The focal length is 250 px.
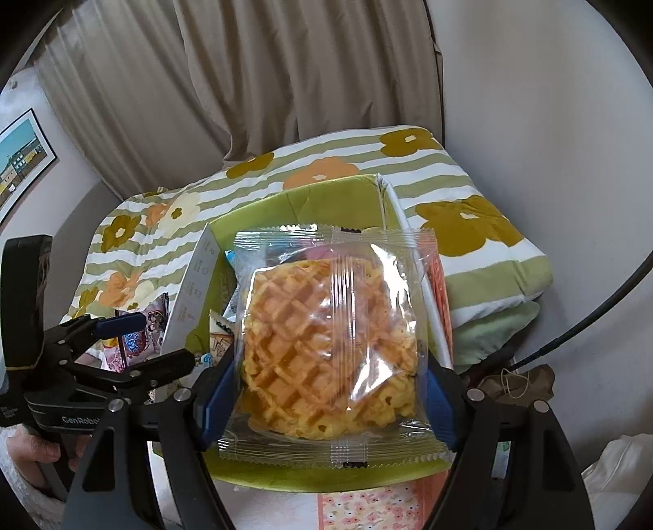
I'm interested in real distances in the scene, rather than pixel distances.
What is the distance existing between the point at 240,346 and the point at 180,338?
184 mm

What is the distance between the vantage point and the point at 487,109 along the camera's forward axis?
60.7 cm

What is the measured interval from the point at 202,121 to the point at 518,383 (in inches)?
69.92

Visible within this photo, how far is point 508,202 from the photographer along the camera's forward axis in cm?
69.6

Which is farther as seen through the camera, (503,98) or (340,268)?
(503,98)

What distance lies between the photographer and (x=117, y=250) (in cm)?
94.0

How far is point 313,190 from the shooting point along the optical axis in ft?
1.013

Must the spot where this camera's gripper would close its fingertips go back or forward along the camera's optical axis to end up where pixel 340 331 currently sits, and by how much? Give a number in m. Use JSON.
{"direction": "back", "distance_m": 0.032}

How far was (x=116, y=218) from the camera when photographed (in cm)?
107.7

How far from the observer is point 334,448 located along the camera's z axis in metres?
0.087

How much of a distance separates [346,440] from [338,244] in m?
0.089

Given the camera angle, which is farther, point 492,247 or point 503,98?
point 503,98

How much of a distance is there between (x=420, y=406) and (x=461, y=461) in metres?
0.044

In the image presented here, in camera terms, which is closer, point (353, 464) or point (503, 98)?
point (353, 464)

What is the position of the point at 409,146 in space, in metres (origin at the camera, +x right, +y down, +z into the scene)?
(0.323, -0.524, 0.865)

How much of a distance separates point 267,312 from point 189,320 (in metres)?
0.201

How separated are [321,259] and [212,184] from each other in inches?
47.82

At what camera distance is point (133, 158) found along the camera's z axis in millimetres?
1152

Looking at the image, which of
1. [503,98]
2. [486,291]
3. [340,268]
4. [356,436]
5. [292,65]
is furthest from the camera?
[292,65]

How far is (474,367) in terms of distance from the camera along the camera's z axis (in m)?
0.559

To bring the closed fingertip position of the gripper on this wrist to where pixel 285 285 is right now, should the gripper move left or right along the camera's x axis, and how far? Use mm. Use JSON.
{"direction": "left", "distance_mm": 20}

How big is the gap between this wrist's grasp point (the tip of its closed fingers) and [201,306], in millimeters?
213

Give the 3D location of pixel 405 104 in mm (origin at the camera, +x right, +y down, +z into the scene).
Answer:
(403, -905, 1030)

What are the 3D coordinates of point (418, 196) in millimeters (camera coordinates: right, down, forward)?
(270, -243, 683)

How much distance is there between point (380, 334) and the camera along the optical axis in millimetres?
96

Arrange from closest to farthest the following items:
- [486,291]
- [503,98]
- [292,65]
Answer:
[486,291], [503,98], [292,65]

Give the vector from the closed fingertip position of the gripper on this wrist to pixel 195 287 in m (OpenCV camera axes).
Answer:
(-0.162, -0.025, 0.145)
